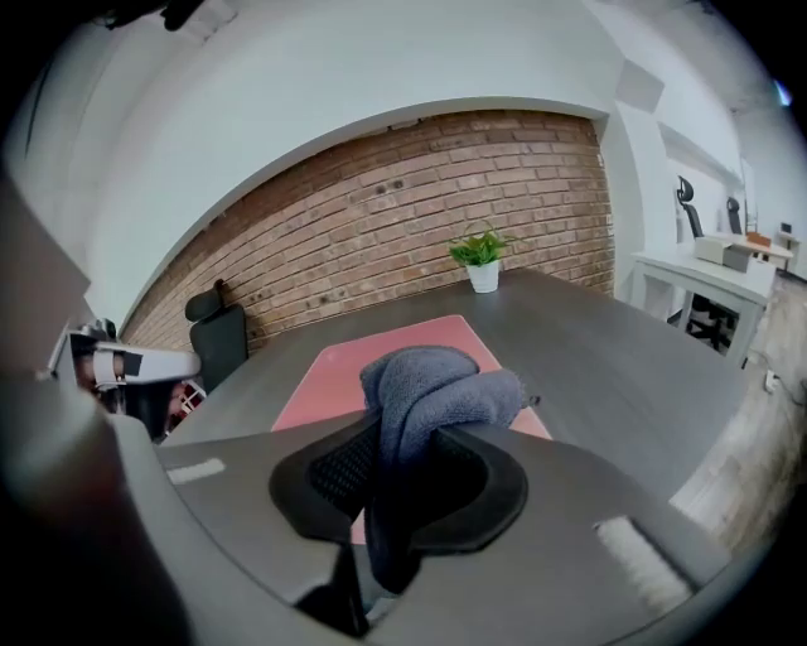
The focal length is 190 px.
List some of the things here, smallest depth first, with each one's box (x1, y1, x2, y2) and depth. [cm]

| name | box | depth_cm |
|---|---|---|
| pink desk mat | [272, 315, 551, 439] | 34.9 |
| potted green plant | [449, 221, 509, 293] | 54.9 |

